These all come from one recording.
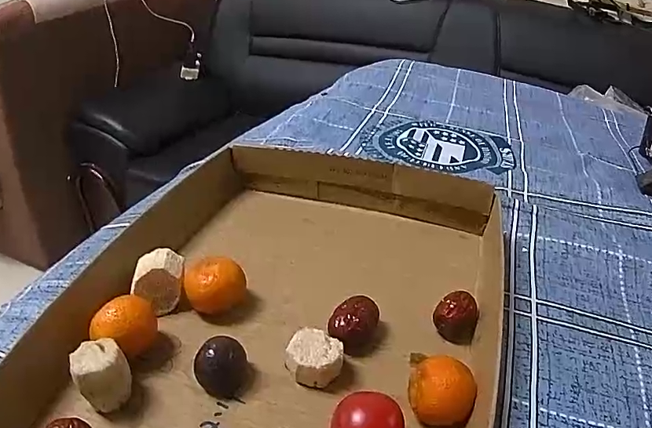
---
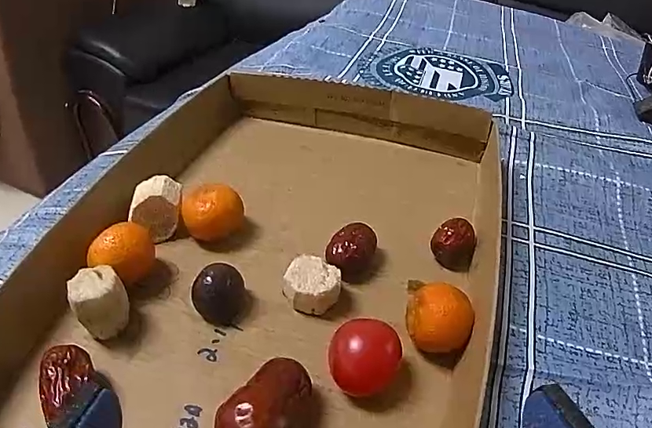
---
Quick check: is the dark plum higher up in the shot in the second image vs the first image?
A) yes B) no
A)
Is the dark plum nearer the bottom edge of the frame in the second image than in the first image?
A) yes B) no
B)
